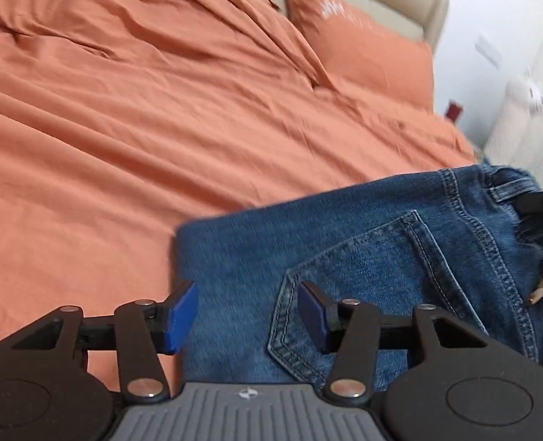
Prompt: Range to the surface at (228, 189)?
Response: I'd say 0.338 m.

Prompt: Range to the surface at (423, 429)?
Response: I'd say 0.048 m.

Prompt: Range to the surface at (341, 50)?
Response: I'd say 0.932 m.

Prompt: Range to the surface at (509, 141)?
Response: I'd say 1.493 m.

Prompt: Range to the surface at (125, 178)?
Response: I'd say 0.288 m.

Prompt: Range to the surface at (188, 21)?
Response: I'd say 0.640 m.

